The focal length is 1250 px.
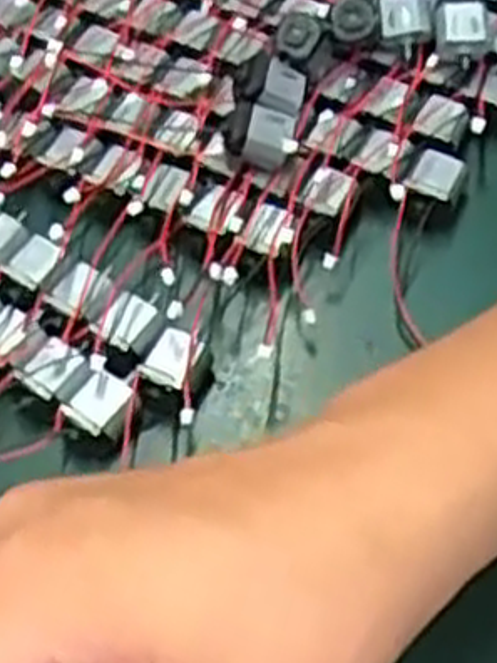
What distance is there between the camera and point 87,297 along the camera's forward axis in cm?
40.9

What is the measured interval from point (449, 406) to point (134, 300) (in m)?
0.144

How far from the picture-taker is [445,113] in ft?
1.428

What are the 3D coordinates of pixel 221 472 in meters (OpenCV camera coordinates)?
(-0.006, 0.031, 0.286)

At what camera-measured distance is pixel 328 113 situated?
1.421 feet

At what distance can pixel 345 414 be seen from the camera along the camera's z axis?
301 mm

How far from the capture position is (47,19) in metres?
0.460

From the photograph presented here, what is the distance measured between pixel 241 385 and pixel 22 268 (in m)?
0.082

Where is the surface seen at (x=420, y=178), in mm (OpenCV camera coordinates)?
(59, -52, 425)

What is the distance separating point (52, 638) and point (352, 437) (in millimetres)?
80

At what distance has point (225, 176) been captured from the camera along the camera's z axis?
0.430m

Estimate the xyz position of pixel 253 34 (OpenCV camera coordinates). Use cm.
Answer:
(0.2, -10.9, 45.3)

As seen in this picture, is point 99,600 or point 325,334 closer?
point 99,600

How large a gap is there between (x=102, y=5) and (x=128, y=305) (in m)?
0.135

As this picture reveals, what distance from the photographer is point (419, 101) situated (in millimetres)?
446

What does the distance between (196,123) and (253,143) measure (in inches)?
1.04

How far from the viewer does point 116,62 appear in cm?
45.3

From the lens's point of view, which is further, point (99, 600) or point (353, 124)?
point (353, 124)

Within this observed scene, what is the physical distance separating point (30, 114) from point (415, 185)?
13.7cm

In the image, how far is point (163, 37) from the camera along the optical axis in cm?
46.1
